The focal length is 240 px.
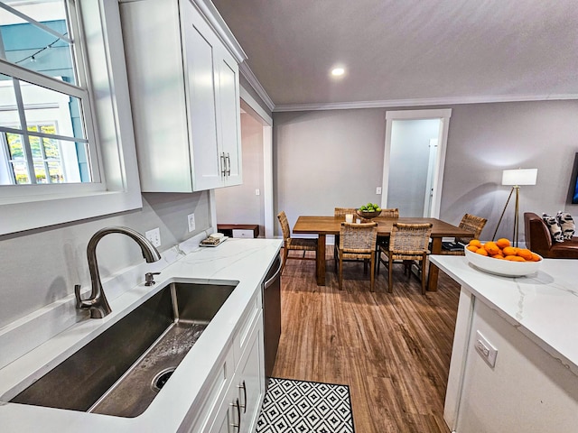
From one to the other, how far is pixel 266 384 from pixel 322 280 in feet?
5.33

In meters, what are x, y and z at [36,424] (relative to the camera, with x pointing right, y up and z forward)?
(-0.53, -0.43, 0.50)

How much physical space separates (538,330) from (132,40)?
6.42 ft

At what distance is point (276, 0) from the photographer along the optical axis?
1694 mm

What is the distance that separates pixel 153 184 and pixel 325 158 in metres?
3.64

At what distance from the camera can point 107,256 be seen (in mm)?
1032

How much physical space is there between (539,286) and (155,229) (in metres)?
1.92

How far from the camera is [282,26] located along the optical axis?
200 centimetres

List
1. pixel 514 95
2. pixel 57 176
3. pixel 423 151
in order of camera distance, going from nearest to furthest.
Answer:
pixel 57 176 < pixel 514 95 < pixel 423 151

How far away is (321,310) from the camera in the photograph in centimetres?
251

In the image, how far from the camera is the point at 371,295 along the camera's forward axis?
9.27ft

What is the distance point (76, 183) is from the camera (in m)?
0.97

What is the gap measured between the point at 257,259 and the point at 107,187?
84 cm

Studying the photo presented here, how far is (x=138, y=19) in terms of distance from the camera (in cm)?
106

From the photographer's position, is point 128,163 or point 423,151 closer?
point 128,163

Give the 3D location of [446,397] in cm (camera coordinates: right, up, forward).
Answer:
(91, -104, 138)

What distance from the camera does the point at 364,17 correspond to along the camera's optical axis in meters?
1.90

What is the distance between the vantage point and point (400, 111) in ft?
13.4

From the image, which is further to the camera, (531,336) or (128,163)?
(128,163)

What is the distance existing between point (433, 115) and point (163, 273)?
15.0 ft

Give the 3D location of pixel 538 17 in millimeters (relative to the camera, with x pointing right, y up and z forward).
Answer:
(1985, 1583, 1911)

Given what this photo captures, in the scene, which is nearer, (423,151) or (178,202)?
(178,202)

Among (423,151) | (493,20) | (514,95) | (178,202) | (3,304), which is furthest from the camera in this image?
(423,151)
